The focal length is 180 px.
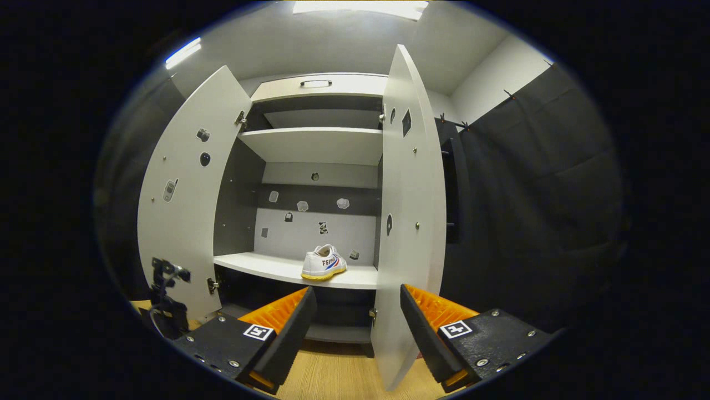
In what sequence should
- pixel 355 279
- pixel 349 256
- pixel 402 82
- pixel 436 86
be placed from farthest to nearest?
pixel 436 86 → pixel 349 256 → pixel 355 279 → pixel 402 82

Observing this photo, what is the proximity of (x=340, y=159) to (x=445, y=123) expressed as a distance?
0.914 m

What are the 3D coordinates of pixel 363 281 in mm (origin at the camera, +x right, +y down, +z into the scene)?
(20, 227, 422)

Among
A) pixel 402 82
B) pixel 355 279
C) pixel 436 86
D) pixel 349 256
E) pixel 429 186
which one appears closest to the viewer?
pixel 429 186

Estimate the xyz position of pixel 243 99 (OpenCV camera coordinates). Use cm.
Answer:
(-38.3, -40.2, 40.6)

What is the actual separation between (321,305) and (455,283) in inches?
28.30

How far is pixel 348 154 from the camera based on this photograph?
63.8 centimetres

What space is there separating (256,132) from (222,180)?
208 mm

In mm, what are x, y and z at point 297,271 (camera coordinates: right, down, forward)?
(-167, 218, 452)

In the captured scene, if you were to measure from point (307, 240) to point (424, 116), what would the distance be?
624 millimetres

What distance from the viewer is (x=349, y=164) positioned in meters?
0.732

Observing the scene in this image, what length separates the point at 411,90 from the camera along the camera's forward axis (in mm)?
195

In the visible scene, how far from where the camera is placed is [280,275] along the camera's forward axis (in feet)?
1.276

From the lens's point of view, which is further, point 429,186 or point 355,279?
point 355,279

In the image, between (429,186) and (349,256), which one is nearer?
(429,186)

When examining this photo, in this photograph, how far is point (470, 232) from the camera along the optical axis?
84.9cm

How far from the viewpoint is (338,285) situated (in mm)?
396

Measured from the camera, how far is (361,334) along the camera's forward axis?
1.187 feet

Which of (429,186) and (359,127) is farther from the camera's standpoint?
(359,127)

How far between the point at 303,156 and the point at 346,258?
1.592 feet

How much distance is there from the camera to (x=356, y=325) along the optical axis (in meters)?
0.413

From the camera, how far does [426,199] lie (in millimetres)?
166

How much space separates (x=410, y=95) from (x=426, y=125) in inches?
3.62
